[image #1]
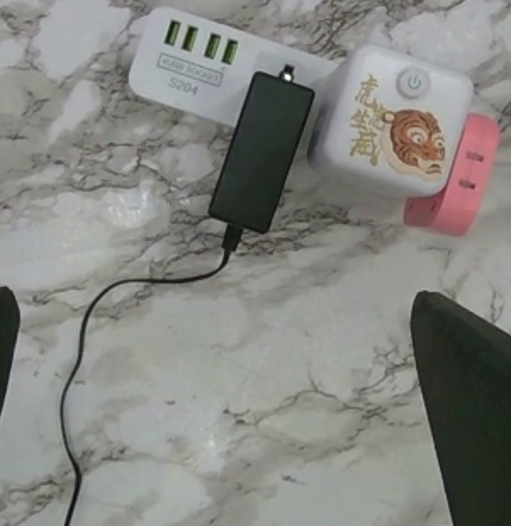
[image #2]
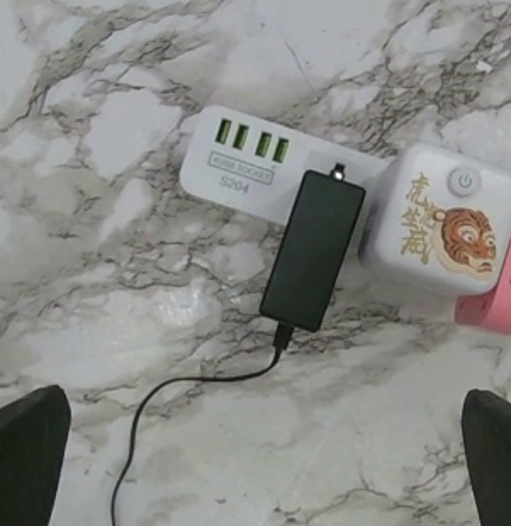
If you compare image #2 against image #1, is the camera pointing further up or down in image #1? down
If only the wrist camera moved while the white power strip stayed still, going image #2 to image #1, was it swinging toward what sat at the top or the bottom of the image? the bottom
